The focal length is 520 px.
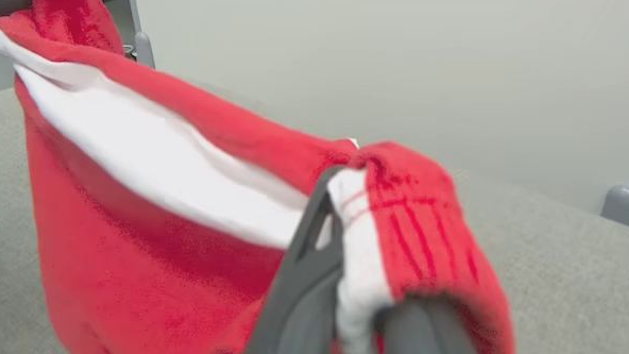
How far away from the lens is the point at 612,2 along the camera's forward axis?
50.6cm

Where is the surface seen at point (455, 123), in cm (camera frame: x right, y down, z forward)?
(19.5, -7.5, 70.3)

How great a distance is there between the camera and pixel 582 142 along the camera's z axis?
1.946 feet

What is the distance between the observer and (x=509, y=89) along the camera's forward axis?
62.5cm

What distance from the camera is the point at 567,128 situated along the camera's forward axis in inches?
23.53

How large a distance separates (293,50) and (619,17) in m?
0.498

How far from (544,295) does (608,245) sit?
0.083 metres

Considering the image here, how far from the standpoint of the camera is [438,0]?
25.19 inches

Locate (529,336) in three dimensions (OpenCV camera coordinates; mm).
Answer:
(105, 78, 248)

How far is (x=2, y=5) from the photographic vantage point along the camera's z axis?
0.249m

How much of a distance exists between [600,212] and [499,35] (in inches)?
9.94

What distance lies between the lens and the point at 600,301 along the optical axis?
0.269 m

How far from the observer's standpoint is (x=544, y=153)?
0.632 m

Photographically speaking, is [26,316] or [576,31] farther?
[576,31]

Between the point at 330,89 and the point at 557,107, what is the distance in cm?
36.1

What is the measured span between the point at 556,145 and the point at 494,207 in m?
0.318

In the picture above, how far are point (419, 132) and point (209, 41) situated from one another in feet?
1.538

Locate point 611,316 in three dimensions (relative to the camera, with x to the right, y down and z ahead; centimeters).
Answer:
(15.5, 7.3, 25.9)

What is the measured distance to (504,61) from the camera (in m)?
0.615
